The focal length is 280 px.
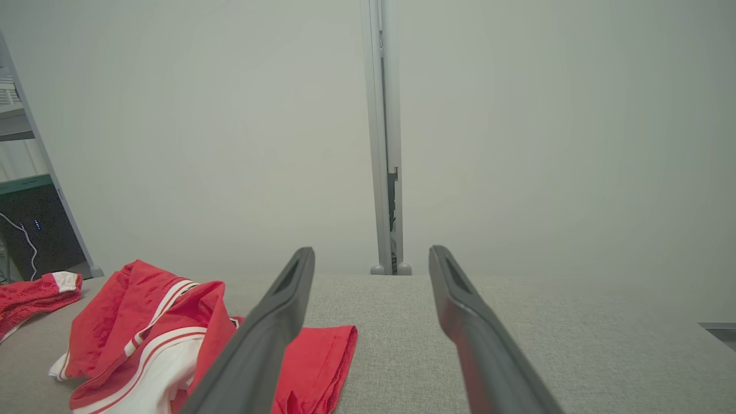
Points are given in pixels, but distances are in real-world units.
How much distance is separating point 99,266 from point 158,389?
1024 millimetres

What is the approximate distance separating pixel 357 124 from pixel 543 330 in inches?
21.38

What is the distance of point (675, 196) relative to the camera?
0.605 meters

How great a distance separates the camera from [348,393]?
254mm

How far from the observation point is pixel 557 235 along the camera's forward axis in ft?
2.237

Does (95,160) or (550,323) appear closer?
(550,323)

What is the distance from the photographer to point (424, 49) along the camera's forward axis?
0.590 meters

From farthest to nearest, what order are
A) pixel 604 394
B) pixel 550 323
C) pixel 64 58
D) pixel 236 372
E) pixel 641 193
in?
pixel 64 58
pixel 641 193
pixel 550 323
pixel 604 394
pixel 236 372

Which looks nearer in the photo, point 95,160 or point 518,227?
point 518,227

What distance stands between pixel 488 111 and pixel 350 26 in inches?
13.58

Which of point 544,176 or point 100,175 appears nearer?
point 544,176

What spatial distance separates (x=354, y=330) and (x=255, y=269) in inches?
23.89

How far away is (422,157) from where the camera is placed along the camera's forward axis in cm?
67.0

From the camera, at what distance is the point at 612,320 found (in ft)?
1.086

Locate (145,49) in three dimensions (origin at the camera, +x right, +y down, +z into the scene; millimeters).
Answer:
(-535, -436, 662)

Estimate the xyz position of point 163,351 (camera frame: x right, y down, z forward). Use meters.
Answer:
(-0.187, 0.111, 0.256)

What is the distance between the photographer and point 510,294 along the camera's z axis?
39.7 cm

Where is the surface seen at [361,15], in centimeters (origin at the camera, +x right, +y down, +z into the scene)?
(-1.2, -44.5, 58.1)

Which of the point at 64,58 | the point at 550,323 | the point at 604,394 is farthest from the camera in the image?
the point at 64,58

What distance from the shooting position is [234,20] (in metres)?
0.615

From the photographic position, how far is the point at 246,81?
0.658 m

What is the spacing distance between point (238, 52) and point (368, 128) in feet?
1.118

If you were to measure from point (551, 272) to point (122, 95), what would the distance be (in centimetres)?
118.8
